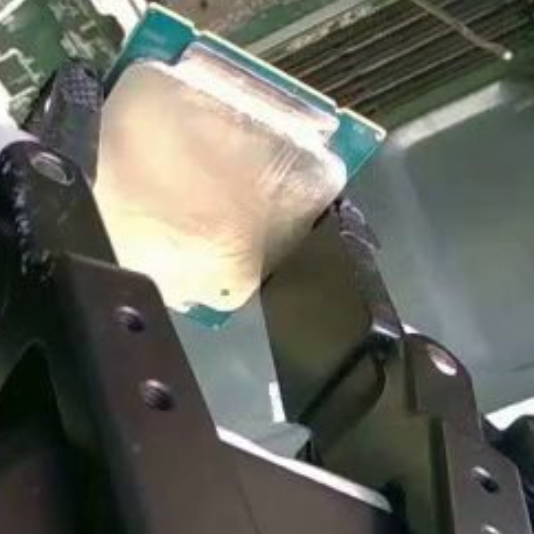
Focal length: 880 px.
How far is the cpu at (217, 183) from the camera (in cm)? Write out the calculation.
Actual size ≈ 4.0 cm
Edges: (100, 116), (303, 233)
Size in the image = √((303 - 100)² + (233 - 116)²) = 234 px
Depth = focal length × actual size / size in the image = 880 × 4.0 / 234 = 15.0 cm
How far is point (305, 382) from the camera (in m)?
0.133
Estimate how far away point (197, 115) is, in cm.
13.7
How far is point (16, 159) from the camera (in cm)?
11.2
